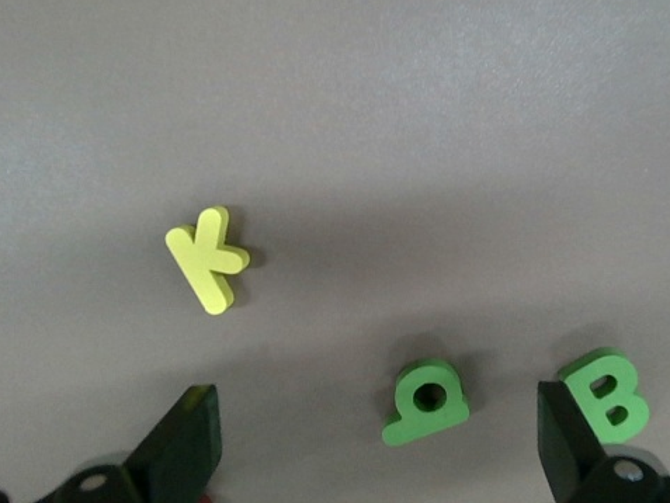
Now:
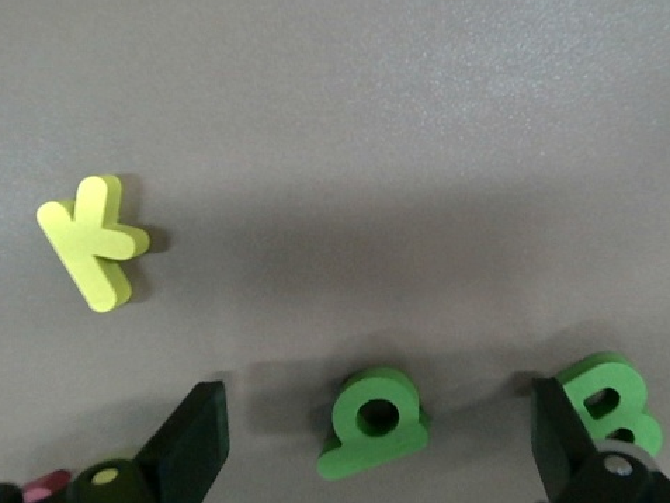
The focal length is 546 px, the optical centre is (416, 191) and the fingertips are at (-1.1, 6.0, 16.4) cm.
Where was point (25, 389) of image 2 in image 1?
[149, 376]
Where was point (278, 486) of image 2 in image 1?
[350, 453]
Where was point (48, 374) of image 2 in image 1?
[167, 364]
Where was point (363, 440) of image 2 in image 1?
[418, 415]
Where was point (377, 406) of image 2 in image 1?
[429, 388]
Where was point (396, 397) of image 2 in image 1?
[444, 382]
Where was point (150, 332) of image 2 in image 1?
[249, 330]
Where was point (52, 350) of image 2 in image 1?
[170, 345]
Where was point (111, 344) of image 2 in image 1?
[219, 340]
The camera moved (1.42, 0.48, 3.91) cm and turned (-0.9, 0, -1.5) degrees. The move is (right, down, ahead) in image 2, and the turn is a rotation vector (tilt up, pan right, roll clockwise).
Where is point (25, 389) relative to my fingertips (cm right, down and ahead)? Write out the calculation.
In image 1: (149, 376)
Lens distortion: small
Corrected for the turn = (149, 376) rotated by (0.9, 0, 1.5) degrees = (146, 359)
Shift in x = 146 - 25 = 121 px
Pixels from centre = 146 - 416 = -270 px
Depth = (focal length * move right - pixels from centre * move ahead) / shift = (546 * 1.42 - (-270) * 3.91) / 121 = (775.32 - (-1055.7)) / 121 = 1831.02 / 121 = 15.1 cm
Right of the camera = (x - centre x) * depth / focal length = (25 - 416) * 15.1 / 546 = -10.8 cm
Down from the camera = (y - centre y) * depth / focal length = (389 - 191) * 15.1 / 546 = 5.5 cm
From the fingertips = (right, down, depth) - fingertips = (-10.8, 5.5, 15.1) - (-1.1, 6.0, 16.4) = (-9.7, -0.5, -1.3) cm
Is that point where the fingertips would close? no
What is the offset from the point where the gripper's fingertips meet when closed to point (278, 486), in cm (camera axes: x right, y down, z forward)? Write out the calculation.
In image 1: (350, 453)
Lens distortion: small
Corrected for the turn = (350, 453) rotated by (0.9, 0, 1.5) degrees = (344, 441)
Shift in x = 344 - 278 = 66 px
Pixels from centre = 344 - 416 = -72 px
Depth = (focal length * move right - pixels from centre * move ahead) / shift = (546 * 1.42 - (-72) * 3.91) / 66 = (775.32 - (-281.52)) / 66 = 1056.84 / 66 = 16.0 cm
Right of the camera = (x - centre x) * depth / focal length = (278 - 416) * 16.0 / 546 = -4.0 cm
Down from the camera = (y - centre y) * depth / focal length = (486 - 191) * 16.0 / 546 = 8.6 cm
From the fingertips = (right, down, depth) - fingertips = (-4.0, 8.6, 16.0) - (-1.1, 6.0, 16.4) = (-2.9, 2.6, -0.4) cm
Is that point where the fingertips would close? no
